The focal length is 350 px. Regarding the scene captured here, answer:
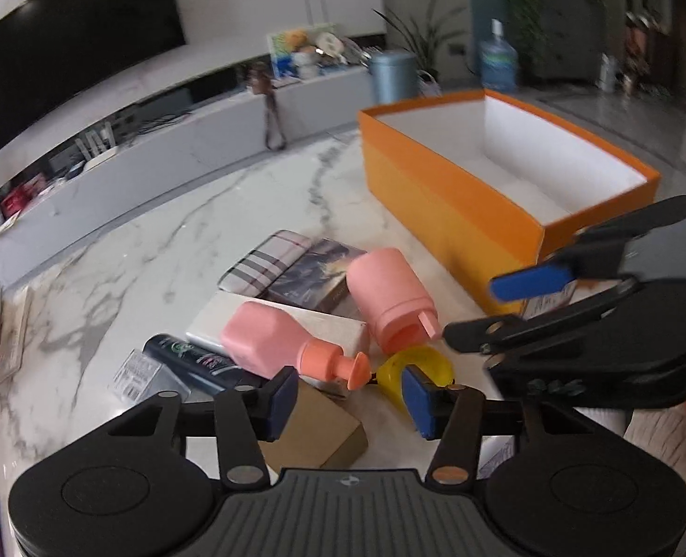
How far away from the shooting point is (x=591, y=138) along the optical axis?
0.306 m

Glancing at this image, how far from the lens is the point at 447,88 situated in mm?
2246

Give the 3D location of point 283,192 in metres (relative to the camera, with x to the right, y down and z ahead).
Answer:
(-0.091, -0.131, 0.519)

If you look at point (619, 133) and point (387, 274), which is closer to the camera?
point (387, 274)

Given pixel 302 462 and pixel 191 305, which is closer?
pixel 302 462

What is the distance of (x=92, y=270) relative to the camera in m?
0.464

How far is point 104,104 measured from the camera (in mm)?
1365

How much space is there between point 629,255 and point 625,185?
271mm

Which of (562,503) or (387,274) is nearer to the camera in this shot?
(562,503)

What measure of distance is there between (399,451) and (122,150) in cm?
178.3

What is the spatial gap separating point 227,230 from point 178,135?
136.9 cm

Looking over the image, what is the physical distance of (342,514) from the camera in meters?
0.048

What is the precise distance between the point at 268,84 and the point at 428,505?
6.204 feet

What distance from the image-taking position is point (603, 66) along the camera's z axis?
91.74 inches

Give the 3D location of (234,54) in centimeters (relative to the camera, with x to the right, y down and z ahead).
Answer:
(-59.8, -123.3, 156.2)

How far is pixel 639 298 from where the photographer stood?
0.263 ft

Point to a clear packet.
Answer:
[142,380]

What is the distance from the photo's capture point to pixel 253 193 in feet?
1.760
